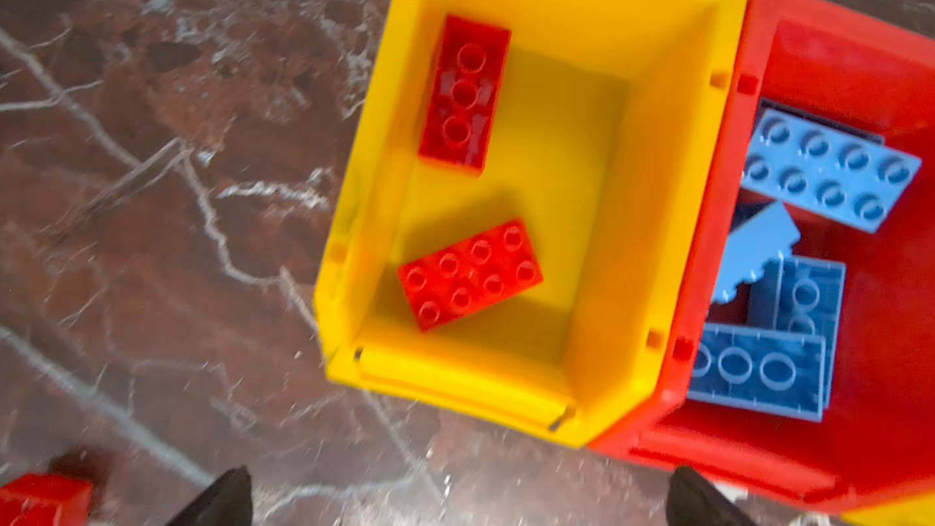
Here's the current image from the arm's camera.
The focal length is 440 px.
Is the studs-up brick at x=812, y=165 beyond where the jaws end up after a 5 centimetres advance along their pointing direction?
Options: Yes | No
-> Yes
In the direction the gripper is pointing, how far off is the plant-side yellow bin at x=624, y=20?
Options: 13.6 centimetres | 91.7 centimetres | 48.5 centimetres | 25.7 centimetres
-> 13.6 centimetres
What lateral and vertical jog brings the TCP onto the line toward the plant-side yellow bin at x=624, y=20?
Options: 7.0 centimetres left and 8.3 centimetres up | 7.0 centimetres left and 8.3 centimetres down | 7.0 centimetres right and 8.3 centimetres down | 7.0 centimetres right and 8.3 centimetres up
-> 7.0 centimetres right and 8.3 centimetres up
would 26 centimetres of forward travel leave the gripper short of the red lego at x=484, y=269
Options: Yes | No
-> No
Side offset from my fingertips to the studs-up brick at x=812, y=165?
Options: 15.7 centimetres left | 15.7 centimetres right
-> 15.7 centimetres right
